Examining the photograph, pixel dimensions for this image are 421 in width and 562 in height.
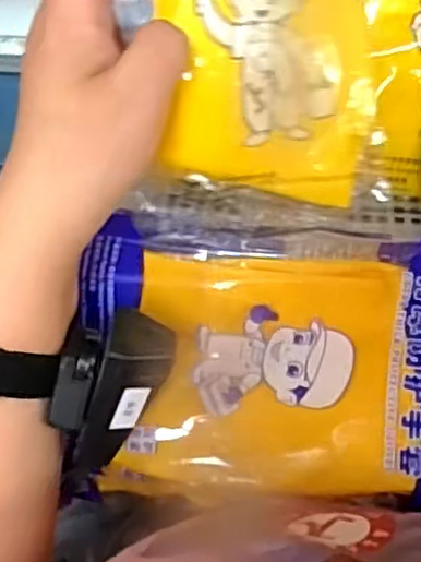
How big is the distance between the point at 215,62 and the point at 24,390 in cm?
16.2

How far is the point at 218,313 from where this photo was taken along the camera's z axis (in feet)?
1.223

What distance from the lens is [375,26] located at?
0.412 m

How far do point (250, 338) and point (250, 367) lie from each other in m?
0.015

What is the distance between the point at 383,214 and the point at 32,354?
192 millimetres

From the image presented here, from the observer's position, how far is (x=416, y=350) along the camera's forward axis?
1.210ft

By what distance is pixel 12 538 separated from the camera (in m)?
0.316

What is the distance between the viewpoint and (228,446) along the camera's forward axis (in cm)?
37.6

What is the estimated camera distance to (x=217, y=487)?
1.248 ft

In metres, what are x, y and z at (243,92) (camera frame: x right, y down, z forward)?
(0.016, -0.087, 0.325)

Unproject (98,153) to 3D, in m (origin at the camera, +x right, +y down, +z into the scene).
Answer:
(-0.043, -0.050, 0.279)

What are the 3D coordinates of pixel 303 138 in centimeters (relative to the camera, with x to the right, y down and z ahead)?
(4.5, -6.9, 34.1)

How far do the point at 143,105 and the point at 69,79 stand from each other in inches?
1.19

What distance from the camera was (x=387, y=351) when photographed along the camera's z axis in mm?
364

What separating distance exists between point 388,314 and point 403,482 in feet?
0.281

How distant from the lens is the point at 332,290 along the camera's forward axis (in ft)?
1.203

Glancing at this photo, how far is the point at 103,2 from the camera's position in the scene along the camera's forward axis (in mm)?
278

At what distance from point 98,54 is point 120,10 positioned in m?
0.038
